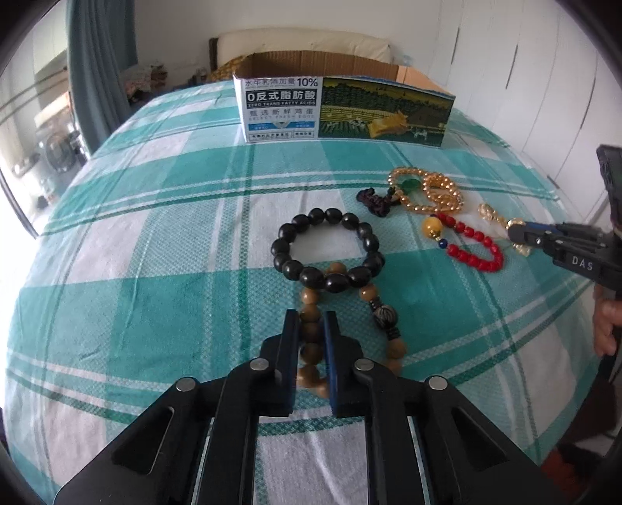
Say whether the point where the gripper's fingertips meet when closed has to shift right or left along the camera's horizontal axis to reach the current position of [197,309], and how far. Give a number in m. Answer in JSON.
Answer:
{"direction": "left", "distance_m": 0.064}

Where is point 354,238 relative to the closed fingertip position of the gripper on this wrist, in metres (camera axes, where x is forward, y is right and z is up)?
(0.036, 0.032, 0.048)

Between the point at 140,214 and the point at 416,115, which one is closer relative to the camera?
the point at 140,214

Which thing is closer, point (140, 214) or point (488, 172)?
point (140, 214)

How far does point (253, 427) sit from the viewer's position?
0.183 feet

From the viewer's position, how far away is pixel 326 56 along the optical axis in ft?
1.016

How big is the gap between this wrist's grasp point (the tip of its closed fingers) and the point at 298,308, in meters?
0.009

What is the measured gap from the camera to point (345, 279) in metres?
0.129

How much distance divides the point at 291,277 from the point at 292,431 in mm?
83

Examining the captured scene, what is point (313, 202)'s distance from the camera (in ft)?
0.614

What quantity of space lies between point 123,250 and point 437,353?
230 mm

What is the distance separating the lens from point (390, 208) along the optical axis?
7.44 inches

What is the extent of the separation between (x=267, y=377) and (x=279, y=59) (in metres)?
0.445

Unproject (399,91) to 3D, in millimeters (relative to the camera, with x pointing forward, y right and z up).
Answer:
(213, 104, 191)

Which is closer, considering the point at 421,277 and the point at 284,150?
the point at 421,277

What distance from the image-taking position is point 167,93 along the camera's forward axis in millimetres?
1602

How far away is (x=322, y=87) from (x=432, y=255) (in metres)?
0.199

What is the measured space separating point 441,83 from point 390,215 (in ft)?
9.470

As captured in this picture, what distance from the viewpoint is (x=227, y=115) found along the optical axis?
0.313m

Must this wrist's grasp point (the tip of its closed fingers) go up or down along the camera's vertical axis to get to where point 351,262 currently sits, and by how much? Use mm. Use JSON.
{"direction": "up", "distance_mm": 32}

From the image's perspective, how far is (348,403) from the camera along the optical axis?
0.214ft

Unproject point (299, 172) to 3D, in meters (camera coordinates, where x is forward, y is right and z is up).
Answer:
(0.213, -0.009, 0.079)

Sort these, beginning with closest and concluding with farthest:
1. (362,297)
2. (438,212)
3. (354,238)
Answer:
(362,297) < (354,238) < (438,212)

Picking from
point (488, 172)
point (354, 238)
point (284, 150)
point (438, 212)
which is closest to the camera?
point (354, 238)

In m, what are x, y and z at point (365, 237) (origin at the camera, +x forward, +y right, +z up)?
(0.157, 0.038, 0.014)

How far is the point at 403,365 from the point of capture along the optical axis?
0.371 ft

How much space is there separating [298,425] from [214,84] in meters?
0.741
